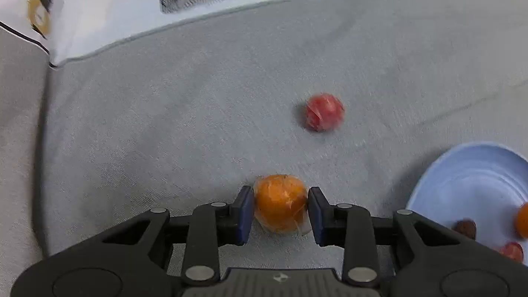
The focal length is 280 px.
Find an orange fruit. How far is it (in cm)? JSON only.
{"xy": [281, 195], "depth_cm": 15.4}
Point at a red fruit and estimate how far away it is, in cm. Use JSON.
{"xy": [324, 111], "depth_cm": 21.8}
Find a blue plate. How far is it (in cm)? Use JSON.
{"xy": [481, 182], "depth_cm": 20.0}
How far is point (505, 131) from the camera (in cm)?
23.3
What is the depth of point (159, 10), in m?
0.311
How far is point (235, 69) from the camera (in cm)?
26.1
